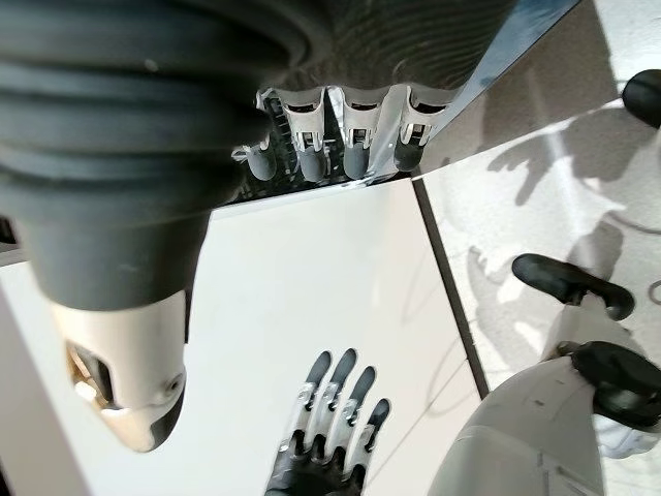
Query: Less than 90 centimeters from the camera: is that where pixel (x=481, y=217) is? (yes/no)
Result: yes
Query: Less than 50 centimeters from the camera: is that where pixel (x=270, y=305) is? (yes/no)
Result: yes
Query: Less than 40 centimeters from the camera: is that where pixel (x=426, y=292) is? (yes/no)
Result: no
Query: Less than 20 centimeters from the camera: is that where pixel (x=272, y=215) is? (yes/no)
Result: no
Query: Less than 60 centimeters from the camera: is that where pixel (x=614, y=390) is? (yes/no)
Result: yes
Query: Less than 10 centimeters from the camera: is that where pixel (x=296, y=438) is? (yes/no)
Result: no
